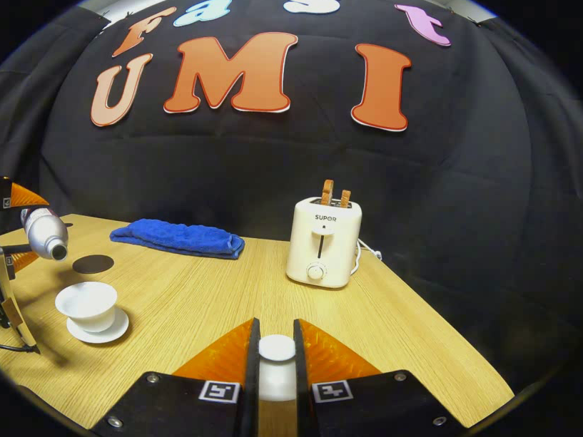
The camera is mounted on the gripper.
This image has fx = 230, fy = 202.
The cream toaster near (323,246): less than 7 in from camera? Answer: No
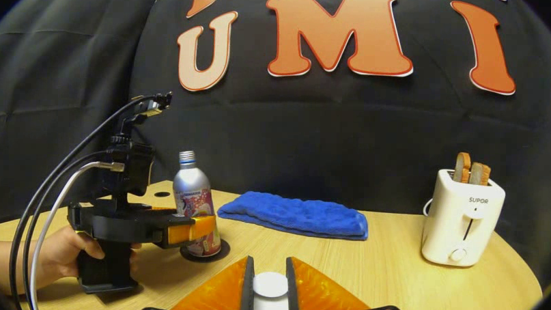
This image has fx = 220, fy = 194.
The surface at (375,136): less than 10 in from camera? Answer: No
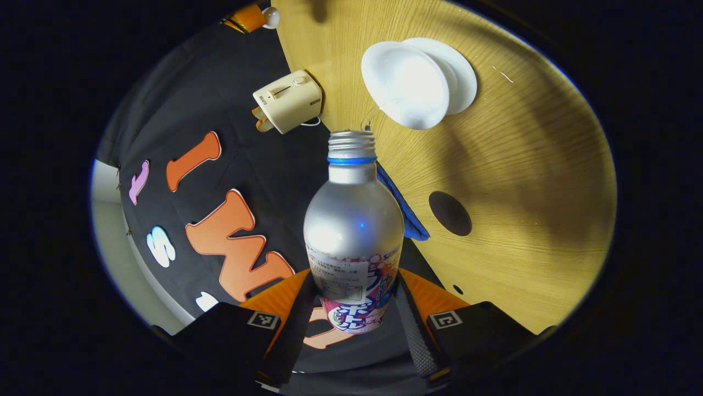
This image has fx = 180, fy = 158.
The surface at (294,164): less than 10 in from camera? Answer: No
